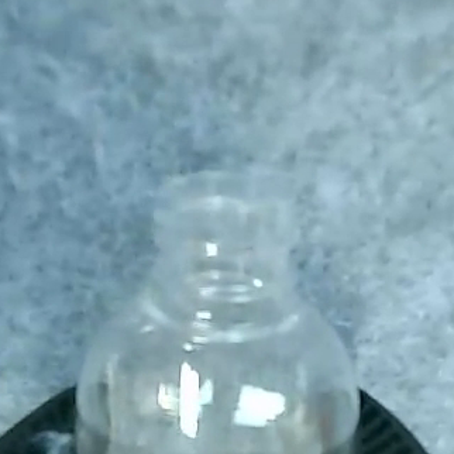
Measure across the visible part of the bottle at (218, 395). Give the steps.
True span ~ 4.9 cm
Opposite edges: (78, 394), (357, 396)
Span in the image = sqrt((357 - 78)**2 + (396 - 394)**2) = 279 px
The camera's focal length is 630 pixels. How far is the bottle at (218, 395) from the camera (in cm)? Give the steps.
Distance = focal length * true span / span in the image = 630 * 4.9 / 279 = 11.1 cm
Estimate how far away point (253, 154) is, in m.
0.103
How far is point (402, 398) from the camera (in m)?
0.122
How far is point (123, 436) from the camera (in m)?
0.109
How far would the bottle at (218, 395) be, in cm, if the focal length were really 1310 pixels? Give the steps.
Distance = focal length * true span / span in the image = 1310 * 4.9 / 279 = 23.0 cm
